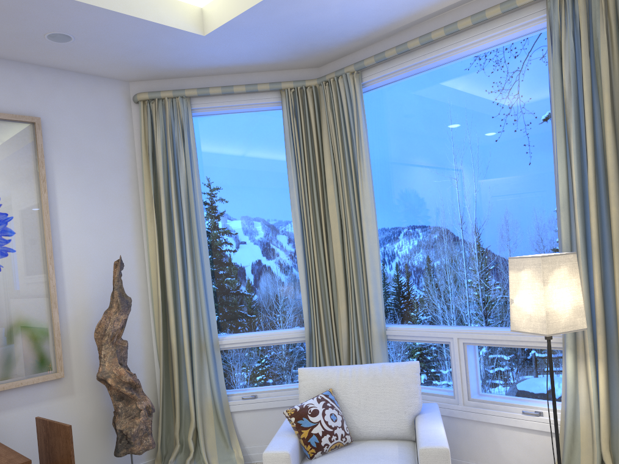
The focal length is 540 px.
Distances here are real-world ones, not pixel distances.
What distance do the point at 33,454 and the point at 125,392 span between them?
0.57m

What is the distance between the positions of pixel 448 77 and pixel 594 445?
6.44ft

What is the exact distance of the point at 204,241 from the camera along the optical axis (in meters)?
3.45

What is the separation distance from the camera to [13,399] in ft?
9.25

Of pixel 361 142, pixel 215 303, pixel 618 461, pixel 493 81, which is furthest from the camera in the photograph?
pixel 215 303

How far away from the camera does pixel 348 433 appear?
2574 mm

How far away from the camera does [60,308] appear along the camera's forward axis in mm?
3046

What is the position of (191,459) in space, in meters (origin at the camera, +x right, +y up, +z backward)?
(-0.72, -1.39, -3.22)

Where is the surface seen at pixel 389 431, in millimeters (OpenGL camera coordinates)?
(393, -979, -2595)

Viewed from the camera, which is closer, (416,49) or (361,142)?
(416,49)

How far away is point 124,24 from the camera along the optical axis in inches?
107

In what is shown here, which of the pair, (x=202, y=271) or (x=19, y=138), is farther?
(x=202, y=271)

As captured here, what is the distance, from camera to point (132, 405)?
119 inches

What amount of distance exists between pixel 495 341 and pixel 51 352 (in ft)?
7.90

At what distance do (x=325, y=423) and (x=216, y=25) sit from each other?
6.81 feet

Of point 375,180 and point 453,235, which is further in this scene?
point 375,180

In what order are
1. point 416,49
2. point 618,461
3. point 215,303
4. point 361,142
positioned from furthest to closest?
point 215,303 > point 361,142 > point 416,49 > point 618,461

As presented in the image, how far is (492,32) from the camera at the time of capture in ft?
8.93

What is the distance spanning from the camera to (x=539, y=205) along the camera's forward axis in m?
2.66

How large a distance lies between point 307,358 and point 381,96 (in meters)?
1.68

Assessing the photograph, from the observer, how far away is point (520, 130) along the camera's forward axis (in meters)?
2.72

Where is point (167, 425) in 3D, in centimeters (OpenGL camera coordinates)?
(-90, -123, -336)

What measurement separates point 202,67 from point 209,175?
0.67 metres
